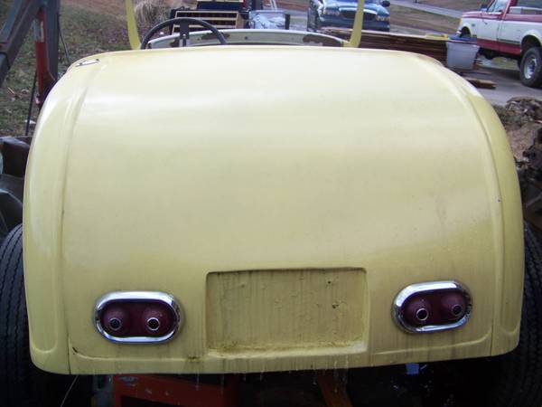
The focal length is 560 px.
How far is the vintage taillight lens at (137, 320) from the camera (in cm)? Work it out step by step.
Endpoints: (94, 317), (180, 317)
True size ≈ 18.4 cm
Apparent size = 180 - 94 = 86 px
Distance = focal length · true size / apparent size = 560 · 18.4 / 86 = 119.8 cm
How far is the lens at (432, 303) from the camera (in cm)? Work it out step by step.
Endpoints: (392, 311), (471, 302)
True size ≈ 17.8 cm
Apparent size = √((471 - 392)² + (311 - 302)²) = 80 px
Distance = focal length · true size / apparent size = 560 · 17.8 / 80 = 124.6 cm
